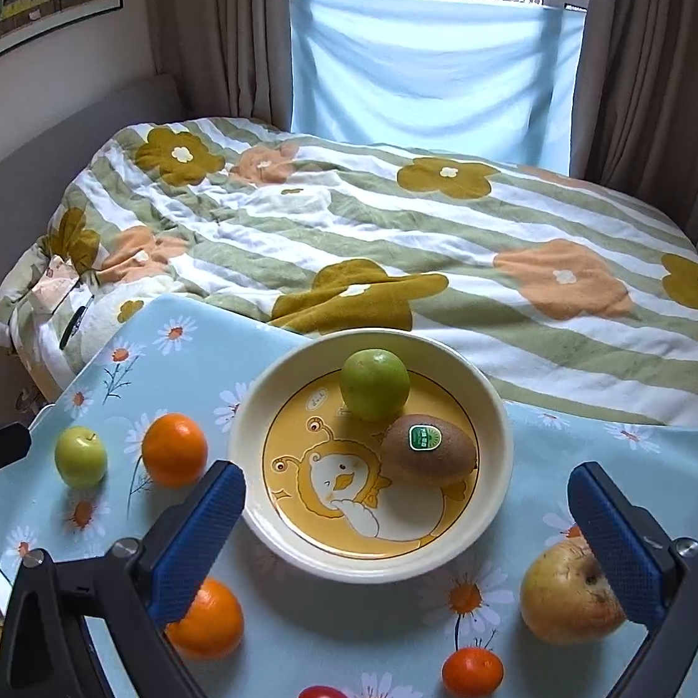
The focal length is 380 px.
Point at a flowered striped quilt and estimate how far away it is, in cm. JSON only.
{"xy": [560, 285], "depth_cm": 68.4}
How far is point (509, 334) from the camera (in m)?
0.607
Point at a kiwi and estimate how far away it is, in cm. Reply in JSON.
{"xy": [429, 450], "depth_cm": 24.0}
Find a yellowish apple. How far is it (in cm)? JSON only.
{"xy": [567, 600], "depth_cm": 16.1}
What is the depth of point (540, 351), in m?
0.591
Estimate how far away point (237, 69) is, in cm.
105.4
